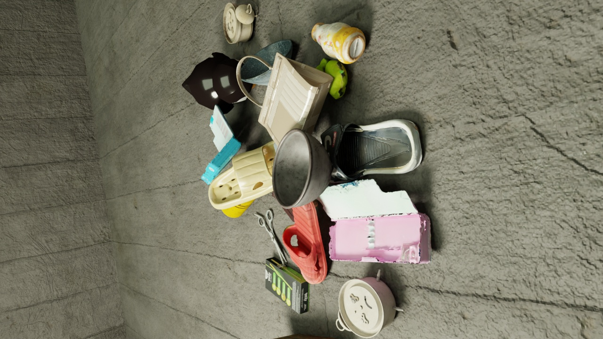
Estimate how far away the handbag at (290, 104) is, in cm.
84.6
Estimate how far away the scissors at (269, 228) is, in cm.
108.9
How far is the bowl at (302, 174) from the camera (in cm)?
79.1
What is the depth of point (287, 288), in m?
1.032
